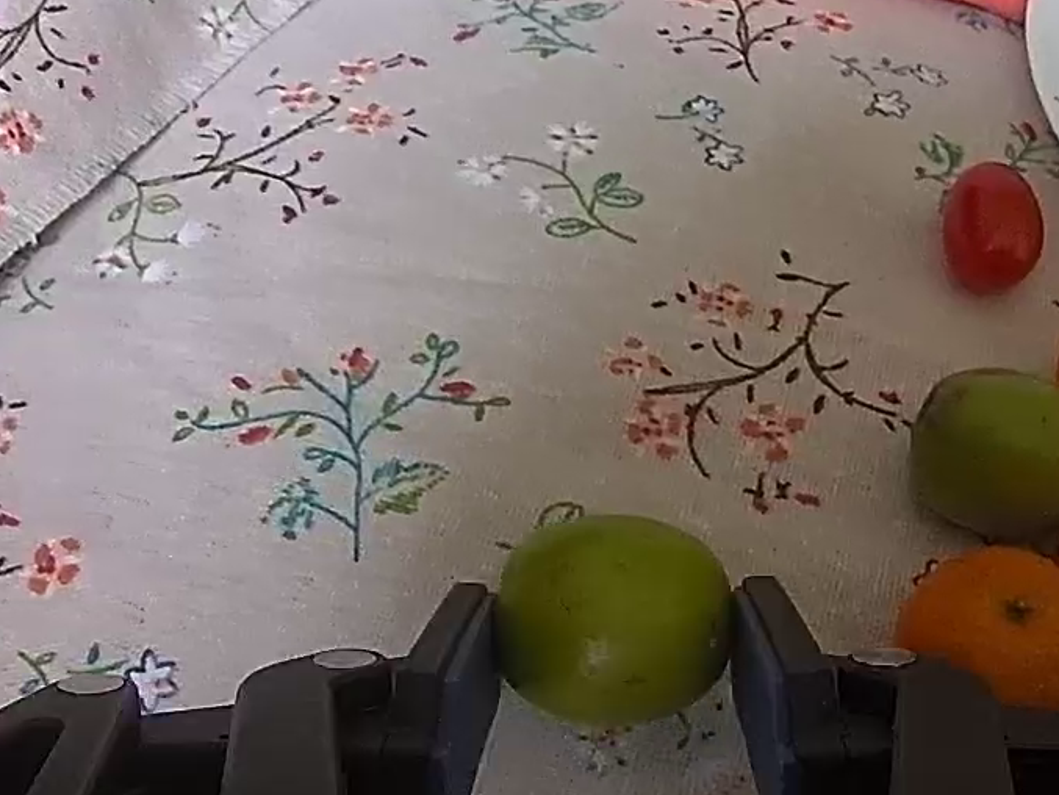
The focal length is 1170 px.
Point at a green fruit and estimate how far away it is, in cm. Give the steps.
Pixel: (613, 618)
Opposite edges: (613, 514), (613, 731)
Size in the image = 731 − 514 = 217 px
True size ≈ 2.8 cm
Depth = focal length × true size / size in the image = 1170 × 2.8 / 217 = 15.1 cm
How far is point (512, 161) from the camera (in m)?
0.24
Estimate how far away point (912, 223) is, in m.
0.24
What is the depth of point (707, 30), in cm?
28.1
